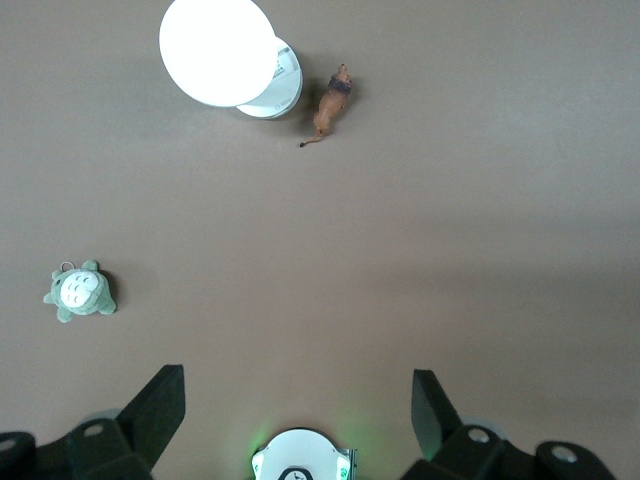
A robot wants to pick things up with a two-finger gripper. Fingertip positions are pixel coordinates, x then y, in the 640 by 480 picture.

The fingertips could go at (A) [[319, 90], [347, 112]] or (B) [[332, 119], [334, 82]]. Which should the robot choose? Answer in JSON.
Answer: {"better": "A", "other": "too_narrow"}

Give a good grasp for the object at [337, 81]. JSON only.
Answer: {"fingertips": [[316, 94], [348, 112]]}

